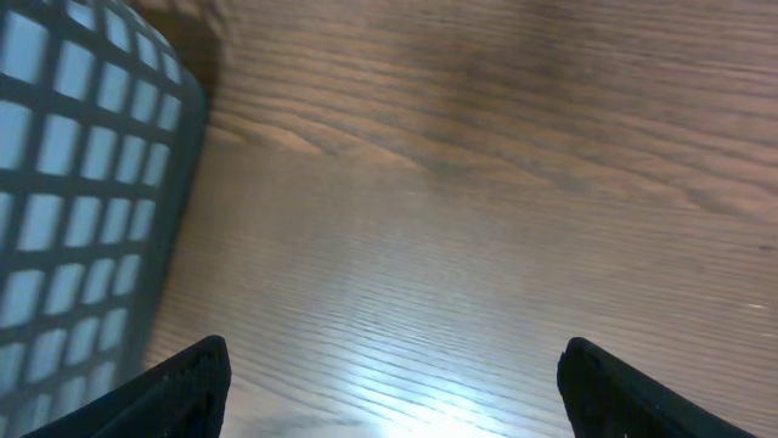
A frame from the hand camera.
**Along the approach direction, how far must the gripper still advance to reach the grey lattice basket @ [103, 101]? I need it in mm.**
131 mm

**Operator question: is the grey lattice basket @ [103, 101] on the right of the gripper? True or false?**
false

